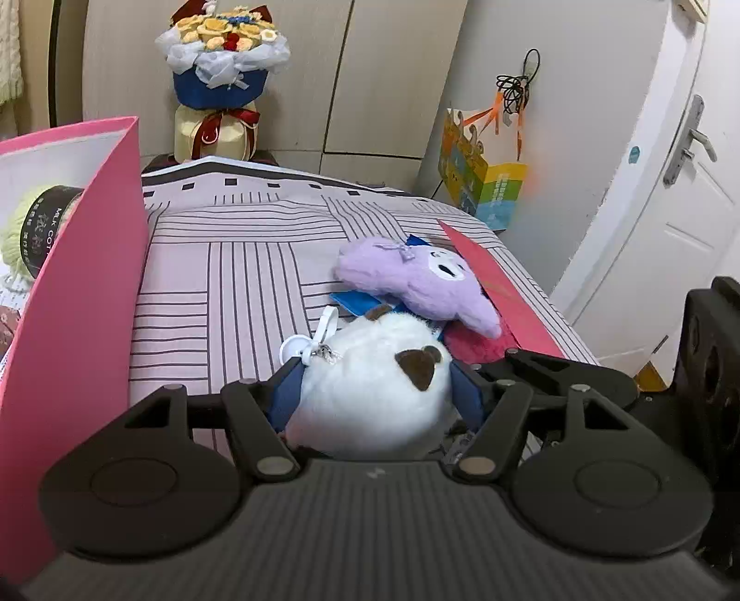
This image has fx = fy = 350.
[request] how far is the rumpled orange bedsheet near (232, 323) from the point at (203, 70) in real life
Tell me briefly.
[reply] I can't find the rumpled orange bedsheet in this picture.
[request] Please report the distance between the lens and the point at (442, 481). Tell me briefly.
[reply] Around 2.1 inches.
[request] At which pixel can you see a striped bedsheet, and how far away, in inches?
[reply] (222, 277), 9.7 inches
